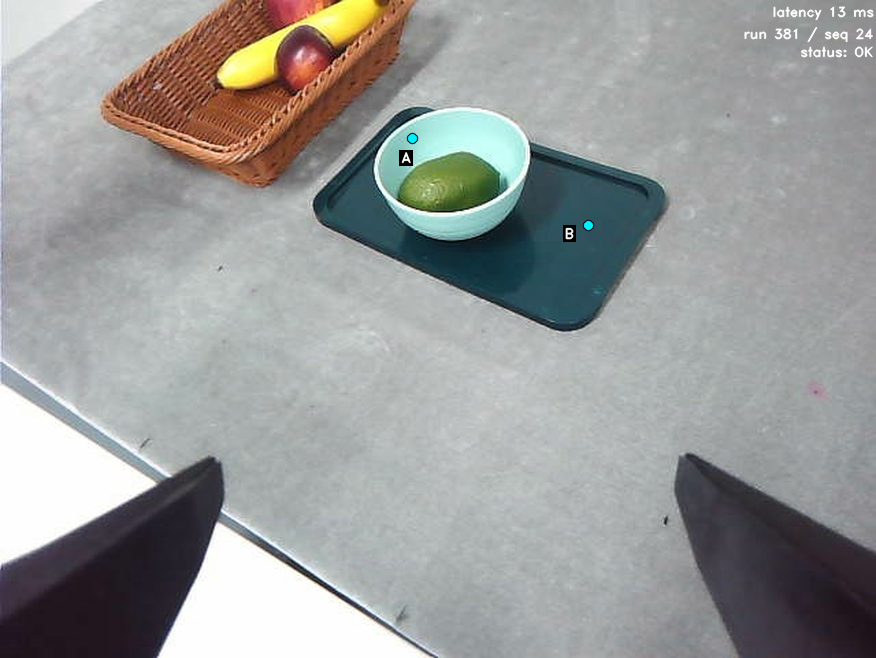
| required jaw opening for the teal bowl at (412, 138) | 12 centimeters |
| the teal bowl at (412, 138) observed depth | 50 centimeters |
